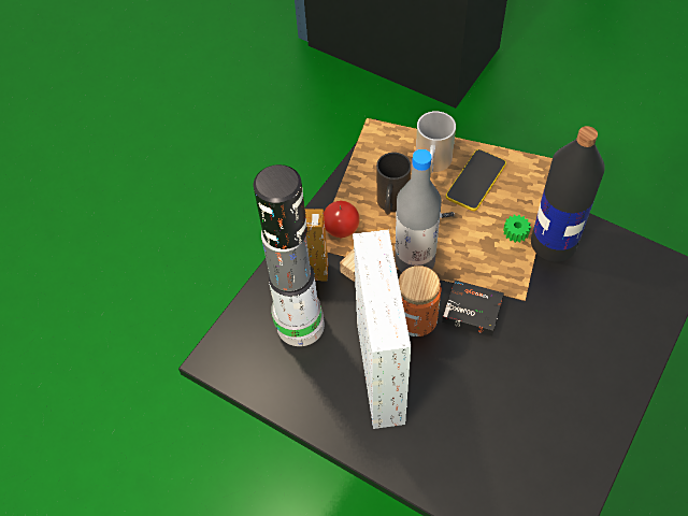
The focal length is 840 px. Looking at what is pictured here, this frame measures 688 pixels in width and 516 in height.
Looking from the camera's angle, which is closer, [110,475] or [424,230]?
[424,230]

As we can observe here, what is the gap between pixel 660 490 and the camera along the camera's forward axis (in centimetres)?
217.7

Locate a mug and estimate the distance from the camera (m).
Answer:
(436, 130), 1.689 m

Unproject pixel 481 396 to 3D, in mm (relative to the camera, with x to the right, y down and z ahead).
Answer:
(233, 235, 1423)

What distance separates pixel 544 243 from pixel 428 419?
396 millimetres

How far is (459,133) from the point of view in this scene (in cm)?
286.7

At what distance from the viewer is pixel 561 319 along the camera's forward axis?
58.92 inches

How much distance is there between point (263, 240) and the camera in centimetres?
124.9

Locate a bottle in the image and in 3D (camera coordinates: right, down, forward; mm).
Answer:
[568,197], at (377, -102, 1399)

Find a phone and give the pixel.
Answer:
(475,180)

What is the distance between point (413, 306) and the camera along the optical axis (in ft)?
4.588

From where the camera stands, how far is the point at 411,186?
1375 mm

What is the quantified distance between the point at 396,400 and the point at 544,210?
442 mm

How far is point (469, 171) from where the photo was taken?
65.94 inches

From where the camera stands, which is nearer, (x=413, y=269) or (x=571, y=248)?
(x=413, y=269)

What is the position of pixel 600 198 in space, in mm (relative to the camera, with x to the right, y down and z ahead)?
(833, -194, 2699)

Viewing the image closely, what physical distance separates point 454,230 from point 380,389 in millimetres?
452

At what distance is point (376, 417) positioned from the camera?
1.358 meters

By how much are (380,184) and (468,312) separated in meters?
0.297

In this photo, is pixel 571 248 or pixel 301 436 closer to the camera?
pixel 301 436
